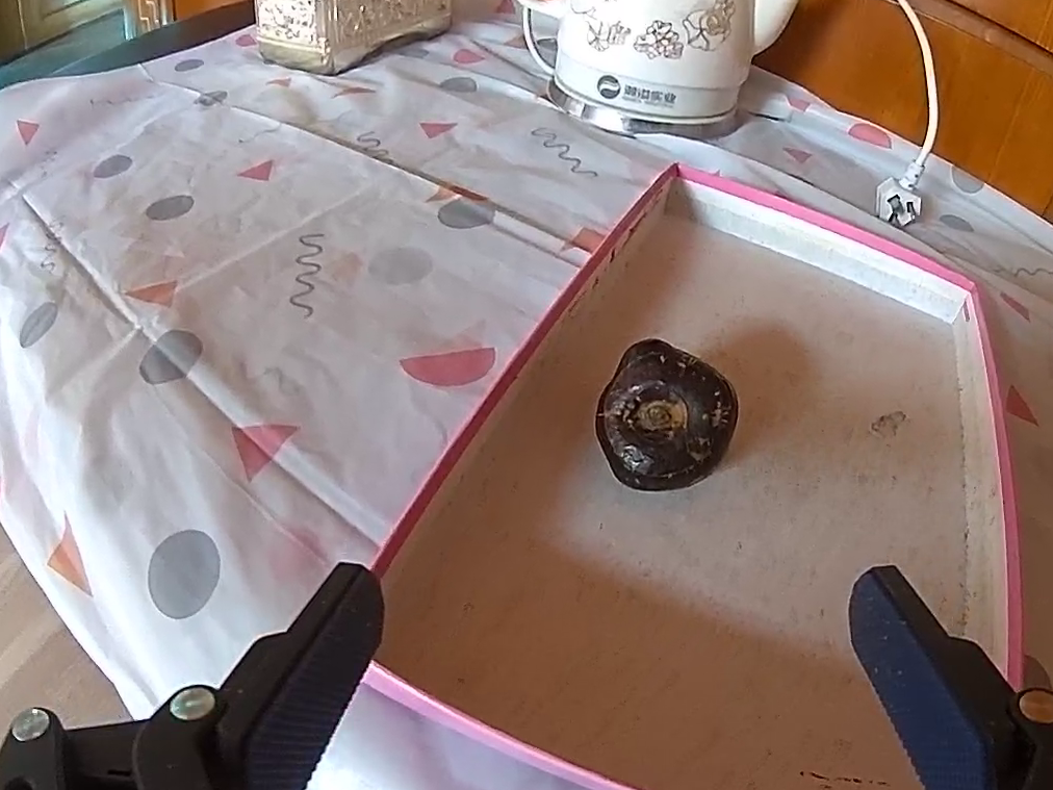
Does the dark round fruit at (663, 410) fail to be nearer the lens than the white ceramic kettle? no
If a label said the patterned tissue box at (339, 1) is longer than the dark round fruit at (663, 410), would the label be inaccurate? no
Held at the same distance in front of a wrist camera, which would block more of the view, the dark round fruit at (663, 410) or the patterned tissue box at (339, 1)? the patterned tissue box
